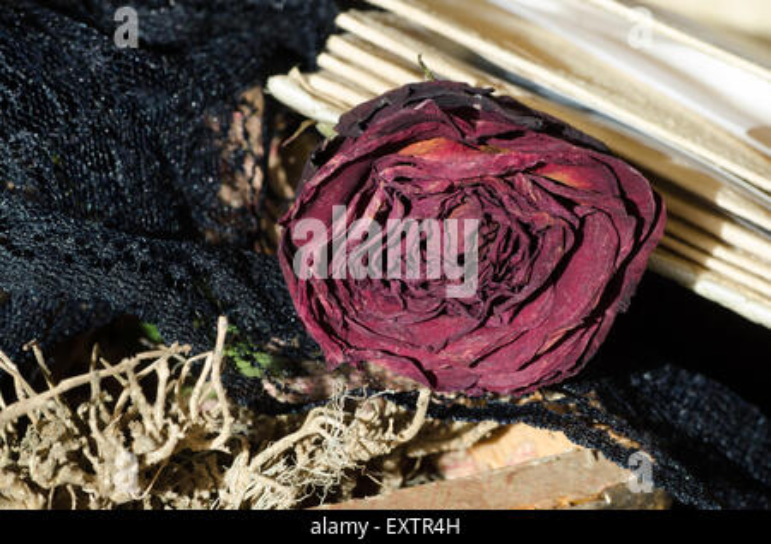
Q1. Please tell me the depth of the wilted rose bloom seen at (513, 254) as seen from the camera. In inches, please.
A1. About 5.4 inches.

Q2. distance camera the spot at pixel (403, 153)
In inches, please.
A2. Looks like 5.3 inches.

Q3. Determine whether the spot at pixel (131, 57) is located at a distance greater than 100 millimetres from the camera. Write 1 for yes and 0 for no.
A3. 1

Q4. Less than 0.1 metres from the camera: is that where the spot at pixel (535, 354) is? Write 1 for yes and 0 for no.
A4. 0

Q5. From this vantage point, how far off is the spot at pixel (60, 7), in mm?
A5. About 172 millimetres.

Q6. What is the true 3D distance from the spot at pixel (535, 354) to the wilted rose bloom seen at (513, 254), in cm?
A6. 1.4 centimetres

